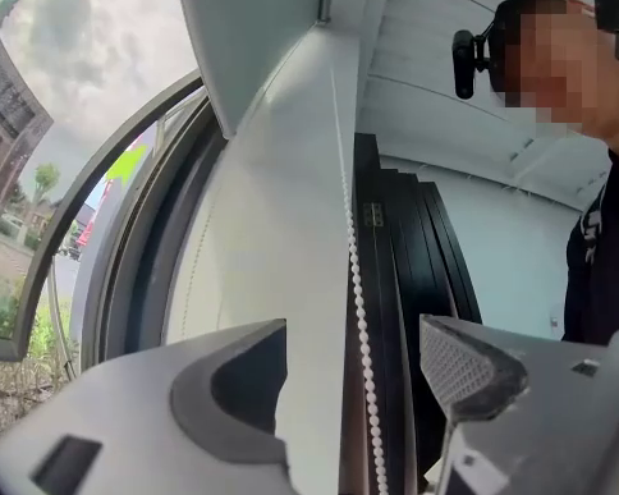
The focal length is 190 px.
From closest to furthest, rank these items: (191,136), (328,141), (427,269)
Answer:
(191,136)
(328,141)
(427,269)

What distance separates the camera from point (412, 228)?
453 mm

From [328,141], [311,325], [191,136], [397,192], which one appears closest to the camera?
[311,325]

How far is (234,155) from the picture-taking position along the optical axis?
33.0 centimetres

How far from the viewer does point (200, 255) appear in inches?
10.77

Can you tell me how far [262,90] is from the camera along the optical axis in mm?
394

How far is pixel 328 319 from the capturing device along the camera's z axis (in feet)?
0.779

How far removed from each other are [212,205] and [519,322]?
227.8 centimetres

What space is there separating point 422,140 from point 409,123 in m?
0.223

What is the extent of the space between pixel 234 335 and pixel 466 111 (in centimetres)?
196.7

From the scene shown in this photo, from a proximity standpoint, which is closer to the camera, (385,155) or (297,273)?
(297,273)

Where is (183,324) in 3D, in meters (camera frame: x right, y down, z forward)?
(-0.174, 0.105, 0.244)

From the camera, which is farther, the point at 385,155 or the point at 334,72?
the point at 385,155

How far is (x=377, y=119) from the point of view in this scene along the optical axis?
1.347m

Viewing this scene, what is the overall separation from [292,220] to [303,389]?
223 mm

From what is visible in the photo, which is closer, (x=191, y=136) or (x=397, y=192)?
(x=191, y=136)

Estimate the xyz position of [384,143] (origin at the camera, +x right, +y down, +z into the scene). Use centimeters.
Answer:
(66.8, -96.7, 153.8)

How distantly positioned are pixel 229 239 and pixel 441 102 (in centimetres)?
176.8

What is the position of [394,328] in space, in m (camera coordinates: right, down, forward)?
(0.133, 0.134, 0.283)

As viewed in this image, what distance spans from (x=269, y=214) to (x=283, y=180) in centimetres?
6.3

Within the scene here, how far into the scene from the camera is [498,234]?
134.1cm

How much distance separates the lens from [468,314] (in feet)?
1.216

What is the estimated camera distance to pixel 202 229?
28.6 centimetres
